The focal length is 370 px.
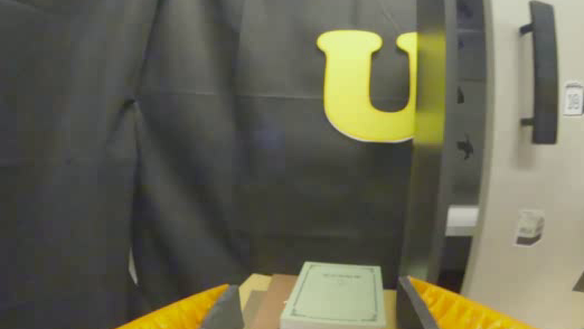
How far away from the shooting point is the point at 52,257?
25.95 inches

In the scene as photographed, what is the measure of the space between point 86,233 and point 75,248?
56 millimetres

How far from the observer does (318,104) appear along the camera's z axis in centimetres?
88.5

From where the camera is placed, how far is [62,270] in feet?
2.234

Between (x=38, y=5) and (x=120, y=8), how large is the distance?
28.1 centimetres

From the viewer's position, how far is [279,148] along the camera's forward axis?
90.6 cm

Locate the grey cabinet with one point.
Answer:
(435, 71)

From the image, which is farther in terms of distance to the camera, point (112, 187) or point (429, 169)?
point (112, 187)

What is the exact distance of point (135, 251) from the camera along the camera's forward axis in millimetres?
964

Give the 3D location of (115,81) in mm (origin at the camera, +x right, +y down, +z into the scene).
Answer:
(-468, -228, 834)

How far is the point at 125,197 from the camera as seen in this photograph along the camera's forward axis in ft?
2.878

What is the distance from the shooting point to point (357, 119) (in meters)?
0.856

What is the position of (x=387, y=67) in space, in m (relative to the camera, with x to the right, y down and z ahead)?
(0.241, -0.273, 0.844)

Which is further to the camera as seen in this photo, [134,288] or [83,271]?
[134,288]

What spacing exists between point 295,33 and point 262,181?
0.458m

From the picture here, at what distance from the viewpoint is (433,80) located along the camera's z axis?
483mm

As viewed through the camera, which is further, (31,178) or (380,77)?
(380,77)

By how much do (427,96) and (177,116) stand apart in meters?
0.655

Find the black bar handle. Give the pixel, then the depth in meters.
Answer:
(544, 71), 0.242 meters
